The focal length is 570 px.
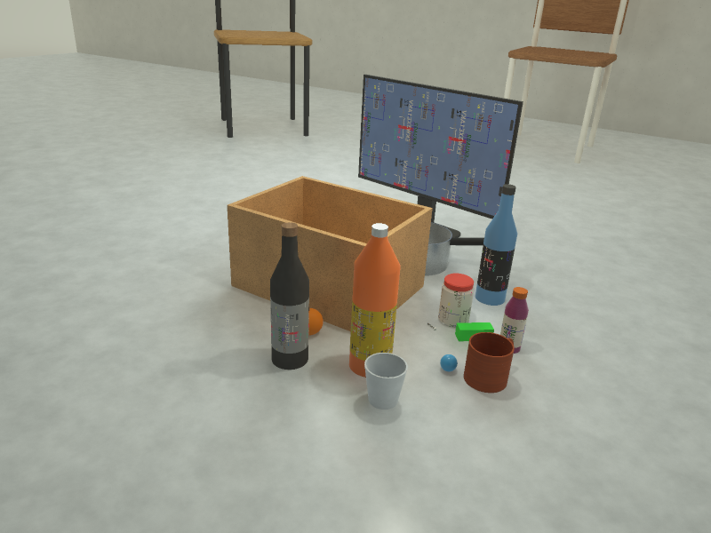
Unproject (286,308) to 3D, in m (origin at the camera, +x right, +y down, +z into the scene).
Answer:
(-0.132, 0.081, 1.101)

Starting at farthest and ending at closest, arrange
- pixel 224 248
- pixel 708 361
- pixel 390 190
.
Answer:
pixel 390 190
pixel 224 248
pixel 708 361

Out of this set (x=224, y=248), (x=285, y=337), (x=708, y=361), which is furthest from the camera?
(x=224, y=248)

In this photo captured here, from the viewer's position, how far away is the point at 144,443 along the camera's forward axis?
963 millimetres

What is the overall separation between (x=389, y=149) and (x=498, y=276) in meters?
0.624

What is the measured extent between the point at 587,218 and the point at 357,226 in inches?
37.86

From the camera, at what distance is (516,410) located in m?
1.084

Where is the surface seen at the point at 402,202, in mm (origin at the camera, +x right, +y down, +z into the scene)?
(118, -160, 1445)

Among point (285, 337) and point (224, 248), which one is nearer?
point (285, 337)

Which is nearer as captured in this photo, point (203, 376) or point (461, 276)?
point (203, 376)

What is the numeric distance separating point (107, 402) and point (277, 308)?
0.353 meters

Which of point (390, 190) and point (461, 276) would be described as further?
point (390, 190)

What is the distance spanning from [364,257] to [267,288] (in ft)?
1.356

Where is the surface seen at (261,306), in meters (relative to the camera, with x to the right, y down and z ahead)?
(-0.226, 0.097, 1.382)

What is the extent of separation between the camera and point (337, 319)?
4.301ft

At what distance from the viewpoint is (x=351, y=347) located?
1.154m

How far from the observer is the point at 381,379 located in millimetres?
1026

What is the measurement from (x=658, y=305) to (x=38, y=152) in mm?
2406

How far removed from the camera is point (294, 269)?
1083 millimetres

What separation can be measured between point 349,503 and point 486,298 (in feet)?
2.347

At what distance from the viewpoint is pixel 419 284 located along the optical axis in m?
1.485

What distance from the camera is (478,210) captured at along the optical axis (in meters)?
1.674

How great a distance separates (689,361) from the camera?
1.259 m
